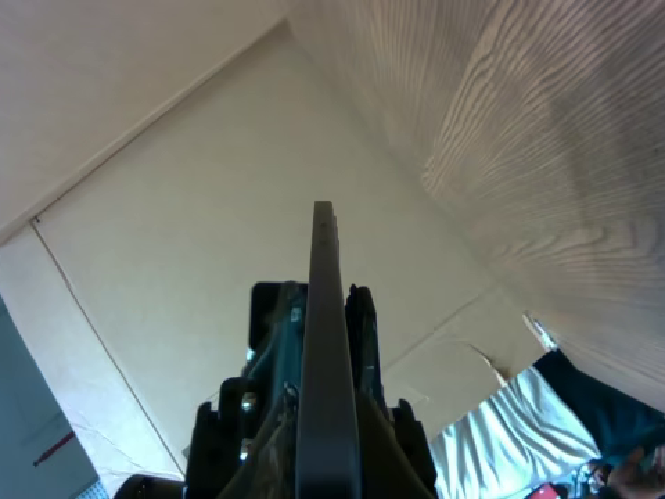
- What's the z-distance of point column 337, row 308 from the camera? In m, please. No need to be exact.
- Roughly 0.10 m from the viewpoint.
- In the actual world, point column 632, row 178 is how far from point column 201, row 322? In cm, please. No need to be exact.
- About 75 cm apart.
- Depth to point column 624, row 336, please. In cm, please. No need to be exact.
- I'd estimate 47 cm.
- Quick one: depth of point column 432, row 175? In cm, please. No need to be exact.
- Approximately 69 cm.
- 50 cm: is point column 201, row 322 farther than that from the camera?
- yes
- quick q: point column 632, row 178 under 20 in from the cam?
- yes
